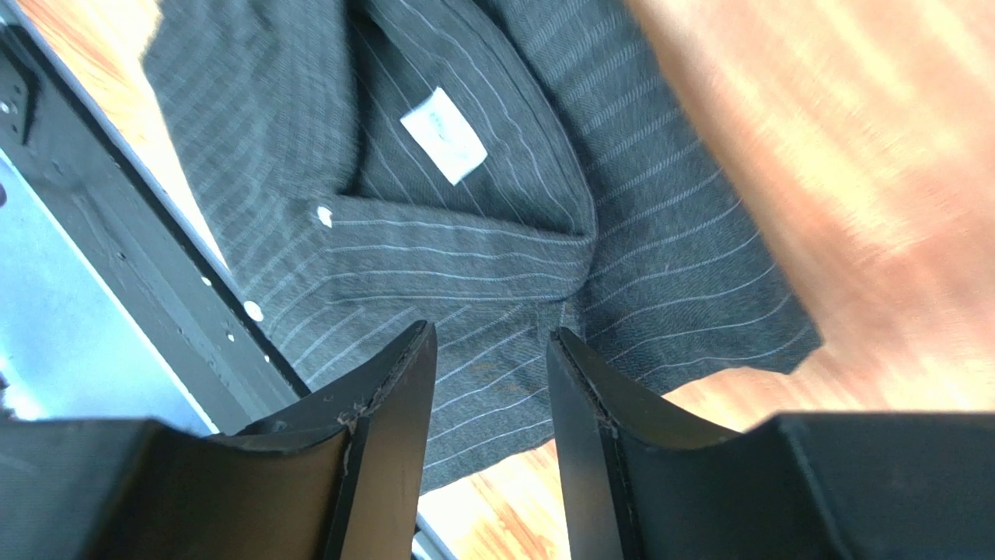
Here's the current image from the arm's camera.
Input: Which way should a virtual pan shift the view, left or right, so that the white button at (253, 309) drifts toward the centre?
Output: left
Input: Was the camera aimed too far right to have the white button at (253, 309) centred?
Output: yes
